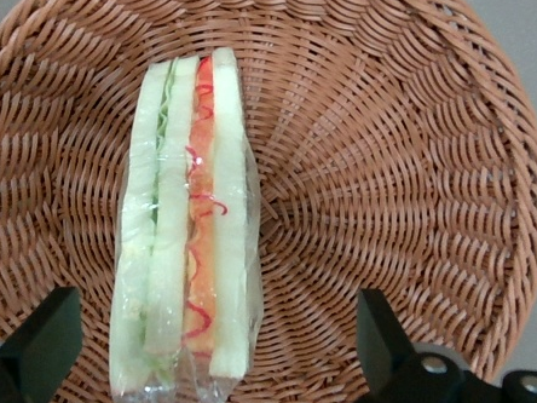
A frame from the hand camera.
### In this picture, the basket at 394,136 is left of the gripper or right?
right

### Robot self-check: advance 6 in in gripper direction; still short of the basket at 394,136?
no

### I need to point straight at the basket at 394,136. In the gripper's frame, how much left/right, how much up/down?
right by 3.5 in / up by 1.6 in

